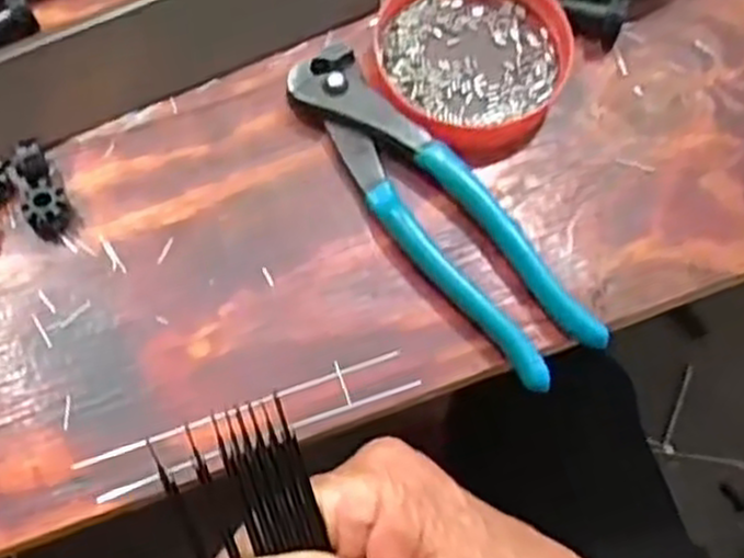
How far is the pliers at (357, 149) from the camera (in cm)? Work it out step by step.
Opposite edges: (288, 73), (550, 382)
Physical span across the line of sight ≈ 16.1 cm
Span in the image = √((550 - 288)² + (382 - 73)²) = 405 px
Focal length ≈ 840 px
Depth = focal length · physical span / span in the image = 840 · 16.1 / 405 = 33.4 cm
